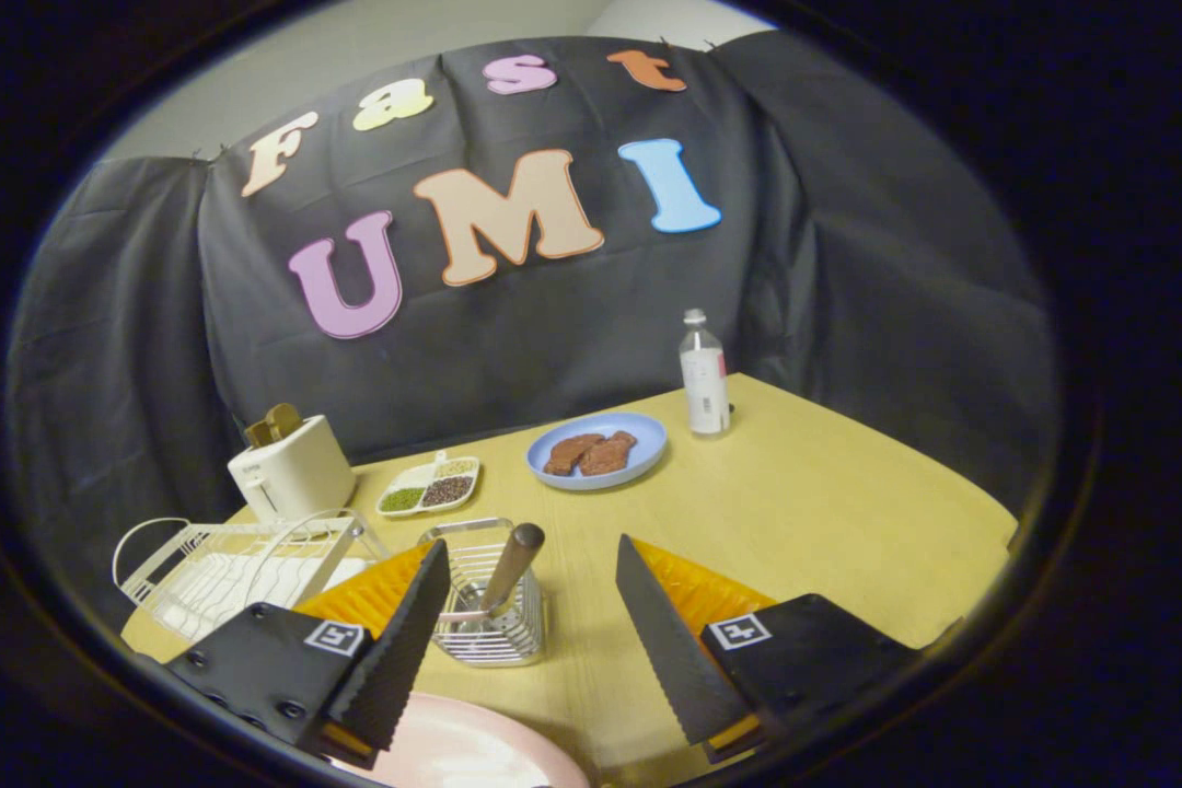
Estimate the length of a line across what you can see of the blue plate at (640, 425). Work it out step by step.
Actual span ≈ 20.0 cm
Edge pixels: (528, 465), (667, 438)
Span in pixels = √((667 − 528)² + (465 − 438)²) = 142 px
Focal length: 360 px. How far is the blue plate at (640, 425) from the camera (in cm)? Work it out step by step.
Depth = focal length × actual span ÷ span in pixels = 360 × 20.0 ÷ 142 = 50.7 cm
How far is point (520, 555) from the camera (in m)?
0.123
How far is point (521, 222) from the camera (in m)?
0.678
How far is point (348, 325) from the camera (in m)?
0.758
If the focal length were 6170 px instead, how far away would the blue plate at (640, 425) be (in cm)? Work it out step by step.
Depth = focal length × actual span ÷ span in pixels = 6170 × 20.0 ÷ 142 = 869.0 cm
